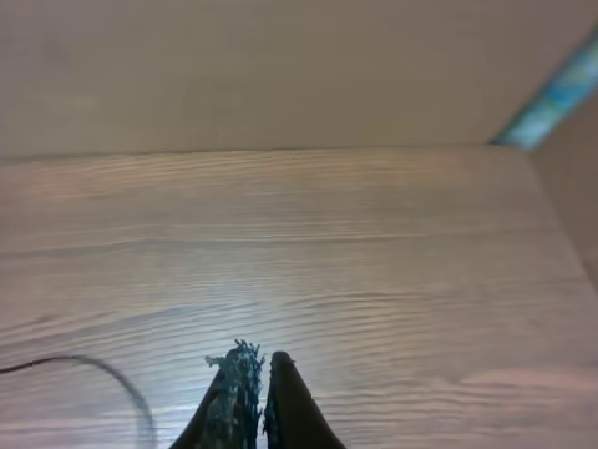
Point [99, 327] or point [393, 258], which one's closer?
Point [99, 327].

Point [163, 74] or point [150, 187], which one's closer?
Point [163, 74].

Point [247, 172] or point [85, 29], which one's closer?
Point [85, 29].

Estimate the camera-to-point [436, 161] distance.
Roughly 70.0 cm.

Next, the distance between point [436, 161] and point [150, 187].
It comes to 47.1 cm.

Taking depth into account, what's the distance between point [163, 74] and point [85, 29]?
They're about 10.1 cm apart.

